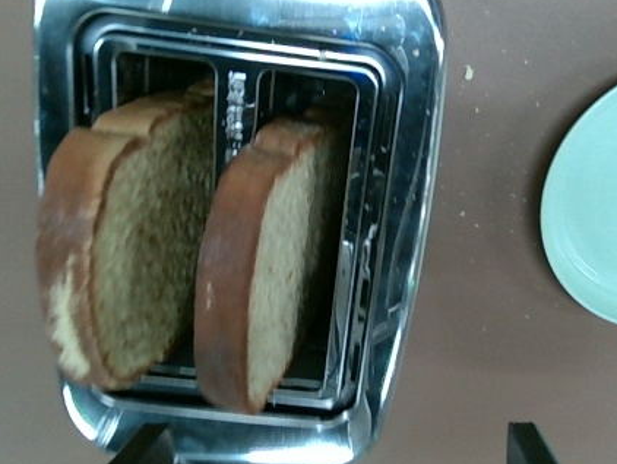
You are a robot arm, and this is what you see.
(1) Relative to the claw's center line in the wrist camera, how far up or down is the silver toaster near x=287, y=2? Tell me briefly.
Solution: A correction of 13.4 cm up.
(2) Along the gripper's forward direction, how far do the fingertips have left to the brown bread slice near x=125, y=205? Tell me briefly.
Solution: Around 3.0 cm forward.
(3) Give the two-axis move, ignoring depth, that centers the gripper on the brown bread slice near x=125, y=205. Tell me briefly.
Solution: Just 7.4 cm to the left and 6.5 cm up.
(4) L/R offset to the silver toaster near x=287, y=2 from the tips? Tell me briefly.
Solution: 2.1 cm to the left to line up with the silver toaster near x=287, y=2.
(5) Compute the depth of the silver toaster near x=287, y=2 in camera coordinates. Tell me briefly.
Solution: About 19.4 cm.
